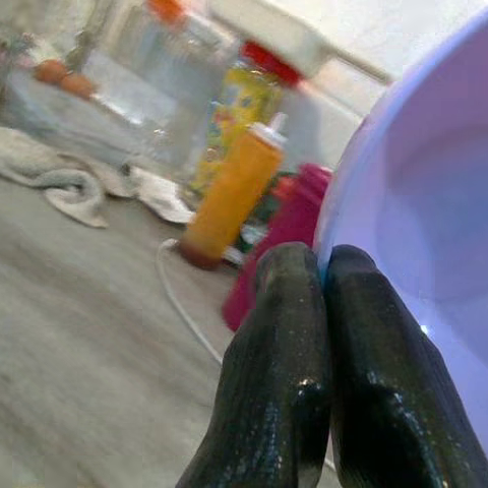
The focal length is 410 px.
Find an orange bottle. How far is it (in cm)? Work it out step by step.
Location: (255, 157)
Endpoints: (191, 263), (281, 114)
Apparent size = √((281 − 191)² + (263 − 114)²) = 174 px
Actual size ≈ 17.9 cm
Depth = focal length × actual size ÷ apparent size = 410 × 17.9 ÷ 174 = 42.2 cm
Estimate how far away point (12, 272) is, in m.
0.27
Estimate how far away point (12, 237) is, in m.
0.30
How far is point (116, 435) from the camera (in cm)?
20.9
